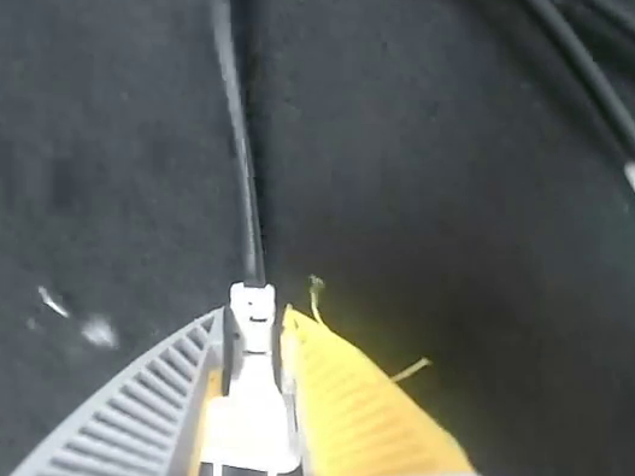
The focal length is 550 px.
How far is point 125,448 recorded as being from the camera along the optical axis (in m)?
0.083

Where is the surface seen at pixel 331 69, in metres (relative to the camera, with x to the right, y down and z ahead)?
(0.004, -0.048, 0.158)

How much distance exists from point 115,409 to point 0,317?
0.125m

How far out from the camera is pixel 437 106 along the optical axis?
0.528 feet

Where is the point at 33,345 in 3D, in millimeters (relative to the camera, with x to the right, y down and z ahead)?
(-102, 38, 192)

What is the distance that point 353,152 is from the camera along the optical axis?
16.4cm

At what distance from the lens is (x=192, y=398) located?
96mm

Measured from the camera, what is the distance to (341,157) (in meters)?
0.164

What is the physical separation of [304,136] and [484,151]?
53 millimetres

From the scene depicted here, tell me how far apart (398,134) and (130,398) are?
0.348 ft

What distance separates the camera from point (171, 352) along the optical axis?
106mm

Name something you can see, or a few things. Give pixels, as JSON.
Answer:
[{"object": "small white two-prong plug", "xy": [246, 417]}]

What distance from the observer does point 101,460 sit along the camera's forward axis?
8.1 cm

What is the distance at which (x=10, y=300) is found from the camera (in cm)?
18.7

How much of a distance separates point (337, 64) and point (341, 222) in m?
0.046
